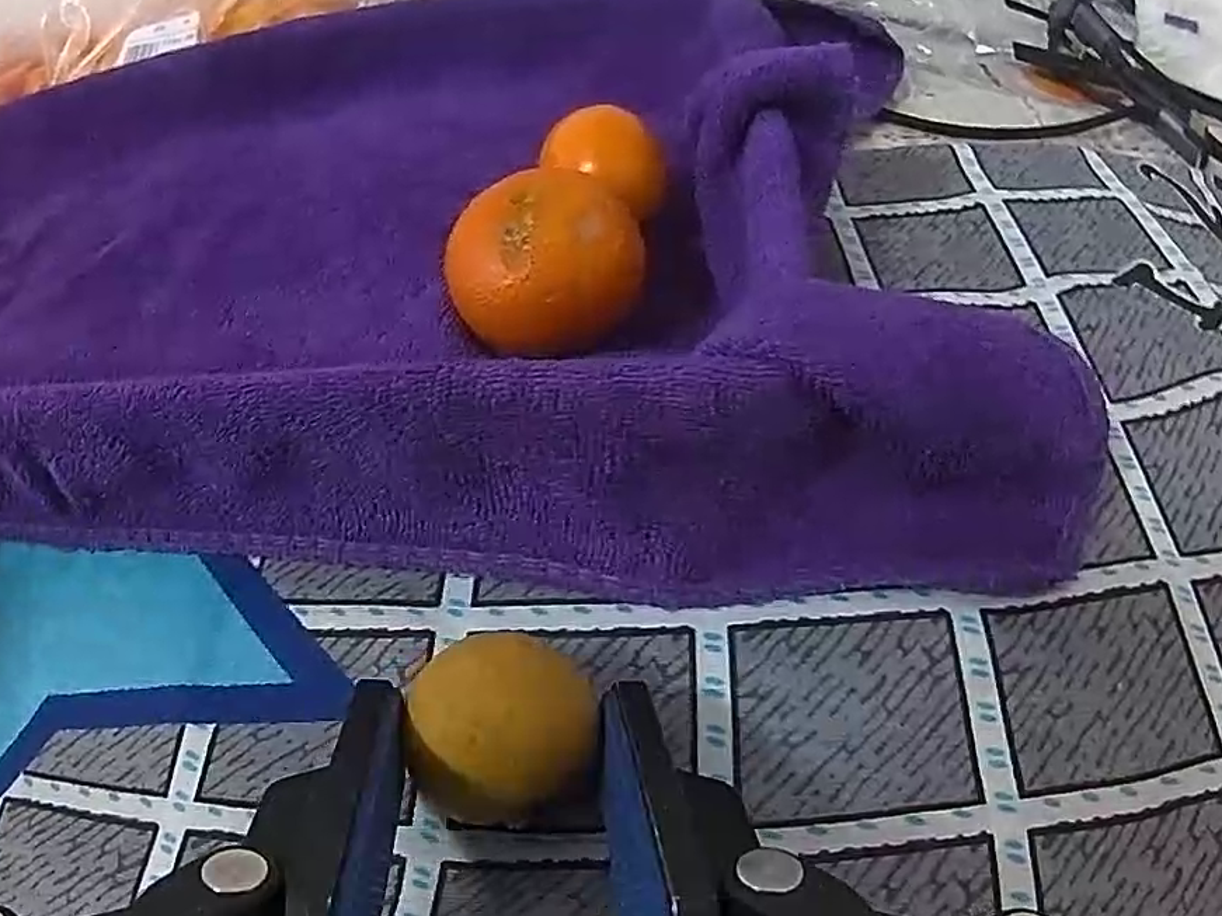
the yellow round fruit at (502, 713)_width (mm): 25
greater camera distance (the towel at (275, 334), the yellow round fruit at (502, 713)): towel
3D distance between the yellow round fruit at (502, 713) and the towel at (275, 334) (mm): 127
